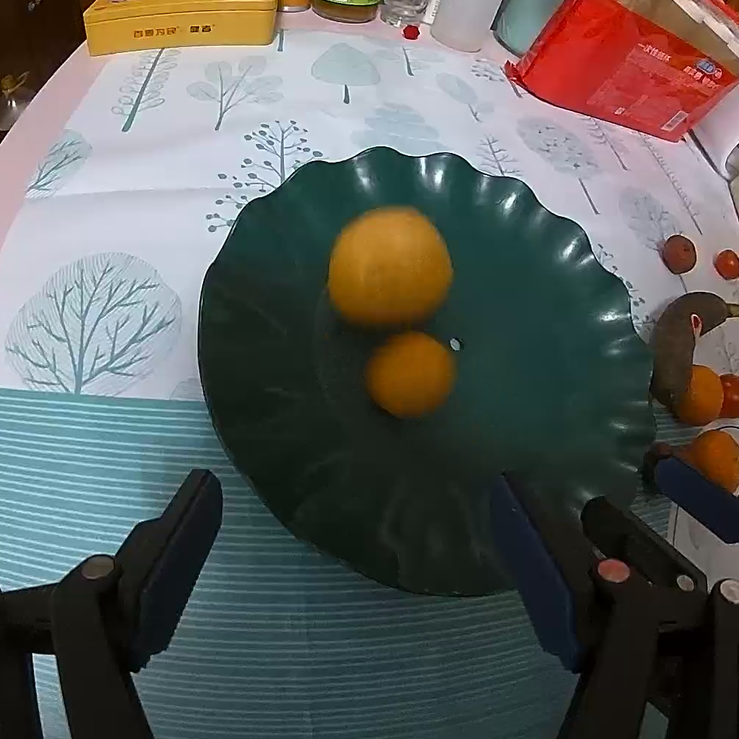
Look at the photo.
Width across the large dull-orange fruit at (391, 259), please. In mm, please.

51

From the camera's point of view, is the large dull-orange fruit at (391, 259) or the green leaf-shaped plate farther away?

green leaf-shaped plate

